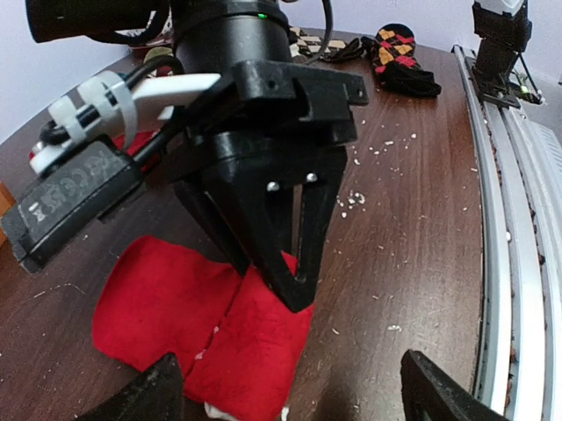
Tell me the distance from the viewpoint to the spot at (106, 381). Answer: 12.9 centimeters
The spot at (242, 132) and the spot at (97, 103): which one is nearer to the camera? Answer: the spot at (97, 103)
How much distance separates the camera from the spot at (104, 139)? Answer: 8.1 centimeters
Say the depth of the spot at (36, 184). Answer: 6.8 centimeters
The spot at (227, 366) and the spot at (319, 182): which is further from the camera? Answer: the spot at (319, 182)
